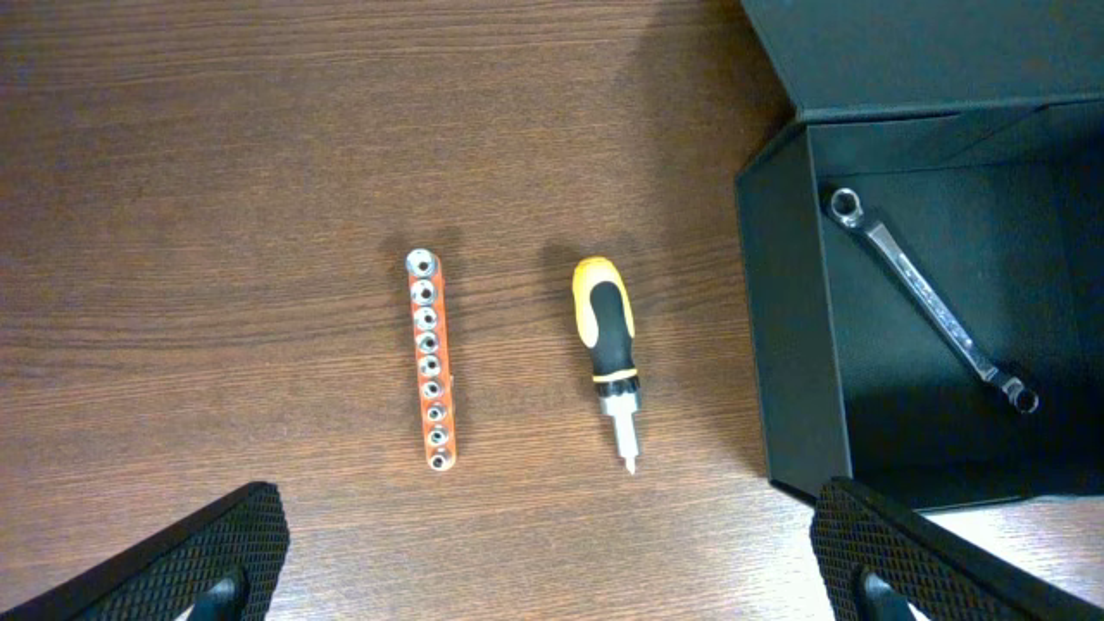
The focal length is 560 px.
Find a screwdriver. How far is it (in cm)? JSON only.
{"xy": [604, 311], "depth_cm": 29.4}
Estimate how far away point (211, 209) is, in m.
0.32
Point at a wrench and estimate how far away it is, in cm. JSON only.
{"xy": [865, 225], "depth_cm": 33.2}
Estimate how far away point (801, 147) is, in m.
0.26
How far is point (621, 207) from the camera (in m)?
0.33
